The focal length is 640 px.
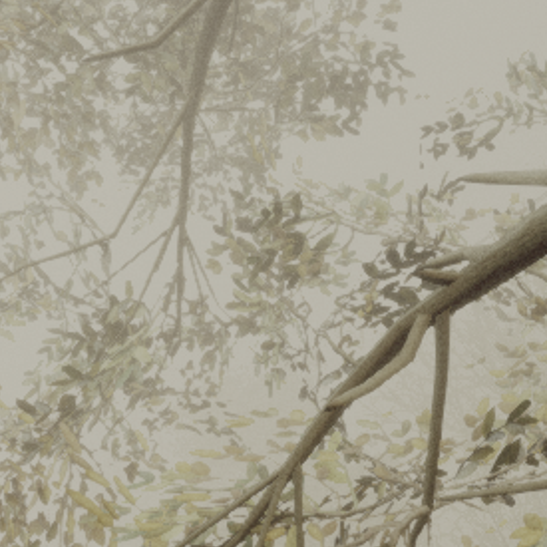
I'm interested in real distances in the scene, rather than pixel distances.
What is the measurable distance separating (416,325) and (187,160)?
322 cm

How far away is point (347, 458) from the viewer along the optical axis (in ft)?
15.4

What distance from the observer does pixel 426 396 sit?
22400 mm

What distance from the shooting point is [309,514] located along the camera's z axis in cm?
366

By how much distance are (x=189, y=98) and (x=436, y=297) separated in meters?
3.17

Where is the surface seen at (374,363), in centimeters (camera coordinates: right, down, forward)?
(48, 42, 317)

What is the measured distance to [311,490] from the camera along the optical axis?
2830 cm

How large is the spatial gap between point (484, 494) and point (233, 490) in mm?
1302

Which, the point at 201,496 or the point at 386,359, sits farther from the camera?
the point at 201,496

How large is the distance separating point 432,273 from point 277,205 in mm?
2016

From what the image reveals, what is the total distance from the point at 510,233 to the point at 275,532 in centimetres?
181

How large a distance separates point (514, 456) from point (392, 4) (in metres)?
5.63

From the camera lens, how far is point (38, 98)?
6522mm

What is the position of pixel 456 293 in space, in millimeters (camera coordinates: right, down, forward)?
(845, 79, 3049)

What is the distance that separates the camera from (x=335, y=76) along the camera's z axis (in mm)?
6928

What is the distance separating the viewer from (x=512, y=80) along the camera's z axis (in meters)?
7.04

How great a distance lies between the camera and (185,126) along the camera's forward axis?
550 cm

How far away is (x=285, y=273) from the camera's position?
5.27 meters

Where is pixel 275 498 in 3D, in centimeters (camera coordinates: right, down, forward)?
(0, 104, 308)
